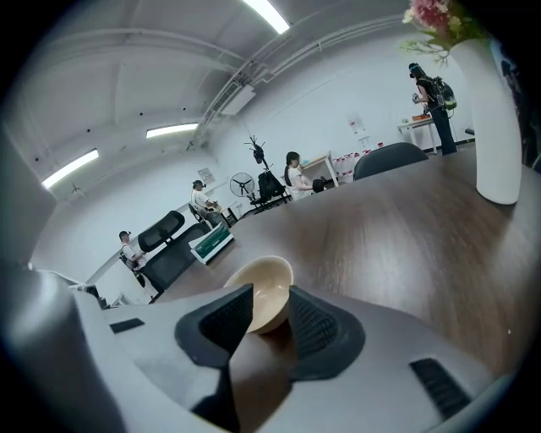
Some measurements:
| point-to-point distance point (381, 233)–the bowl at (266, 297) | 21 cm. |
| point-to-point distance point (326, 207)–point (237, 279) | 29 cm. |
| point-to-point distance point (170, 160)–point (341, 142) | 437 cm. |
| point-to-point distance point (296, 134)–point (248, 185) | 194 cm. |
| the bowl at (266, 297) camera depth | 18 cm. |
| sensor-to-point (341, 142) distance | 222 cm. |
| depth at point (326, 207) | 34 cm. |
